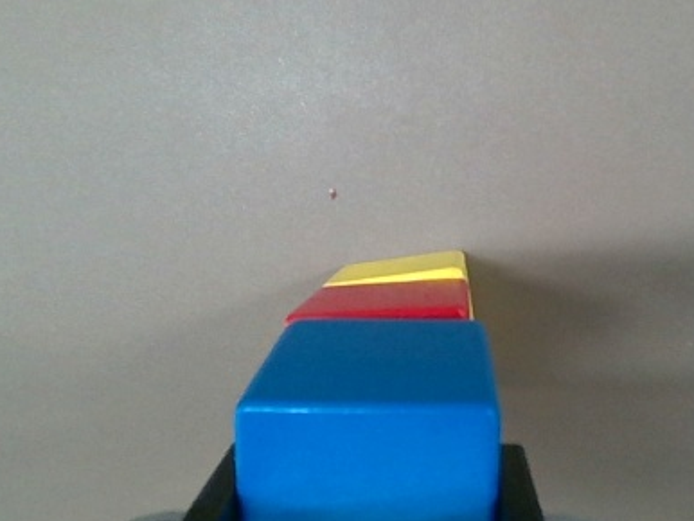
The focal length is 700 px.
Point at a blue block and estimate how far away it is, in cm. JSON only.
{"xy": [369, 417], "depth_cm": 12.6}
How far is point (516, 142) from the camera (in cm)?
27.4
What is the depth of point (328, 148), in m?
0.277
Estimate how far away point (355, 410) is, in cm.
12.6
